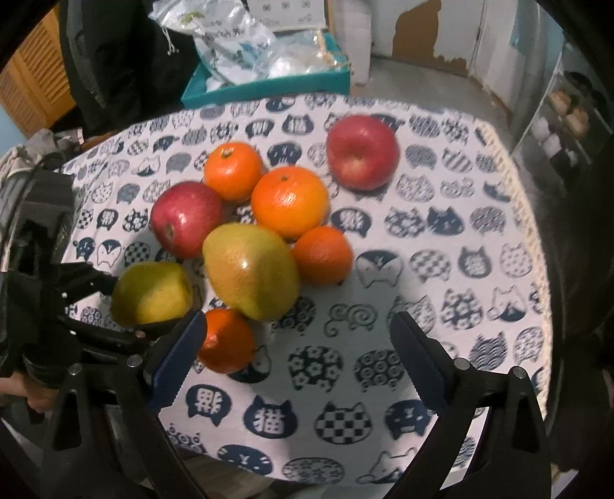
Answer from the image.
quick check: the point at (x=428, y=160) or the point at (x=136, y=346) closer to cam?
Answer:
The point at (x=136, y=346)
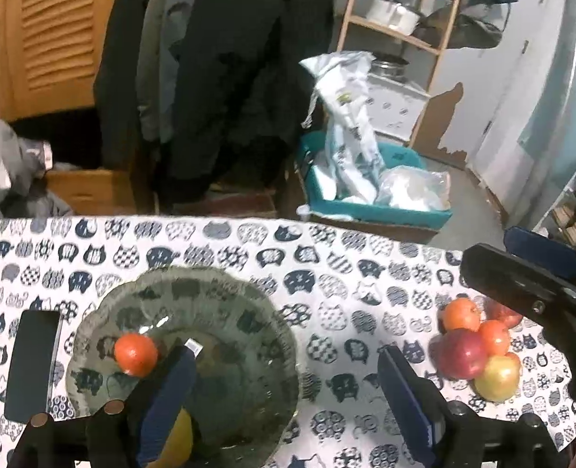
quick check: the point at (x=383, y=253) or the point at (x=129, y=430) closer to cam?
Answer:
The point at (x=129, y=430)
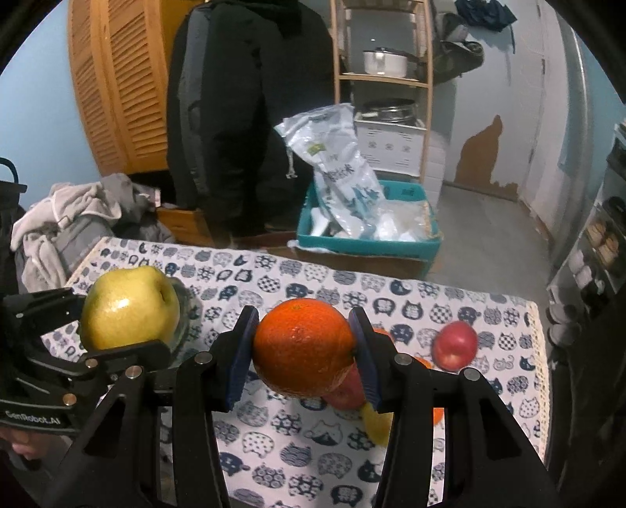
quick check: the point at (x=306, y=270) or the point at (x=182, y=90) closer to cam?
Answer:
The point at (x=306, y=270)
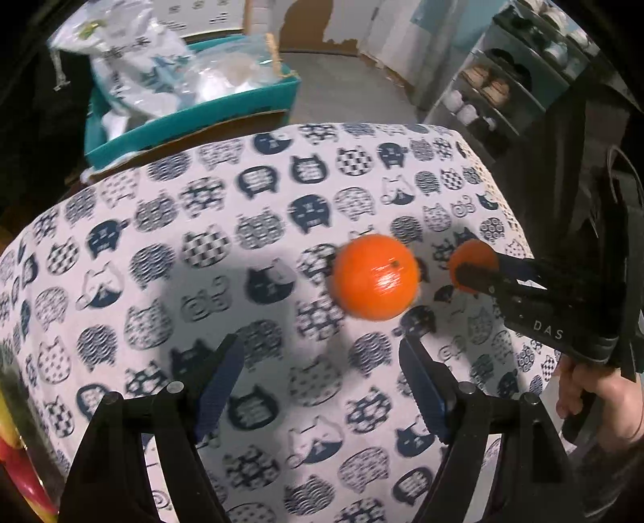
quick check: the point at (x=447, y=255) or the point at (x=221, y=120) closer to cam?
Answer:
The point at (x=447, y=255)
